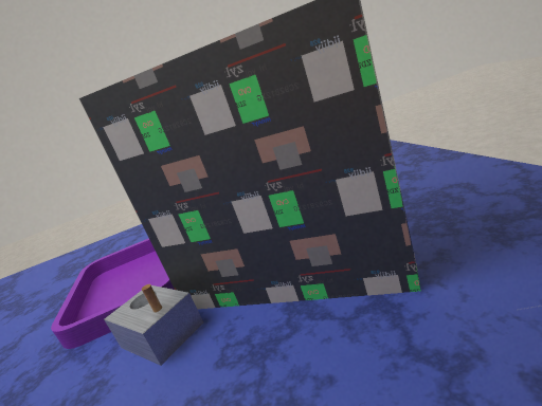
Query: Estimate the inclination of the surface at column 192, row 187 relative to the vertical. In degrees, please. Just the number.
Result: 0
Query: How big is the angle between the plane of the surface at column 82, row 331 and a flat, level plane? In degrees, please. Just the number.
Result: 90
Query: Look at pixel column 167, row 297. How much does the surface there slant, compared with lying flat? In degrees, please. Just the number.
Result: 0
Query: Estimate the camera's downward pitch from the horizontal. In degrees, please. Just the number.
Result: 19
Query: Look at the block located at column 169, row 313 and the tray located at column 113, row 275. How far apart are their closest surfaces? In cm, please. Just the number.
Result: 0.5
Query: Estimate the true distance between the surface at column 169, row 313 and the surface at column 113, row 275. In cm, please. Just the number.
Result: 22.5
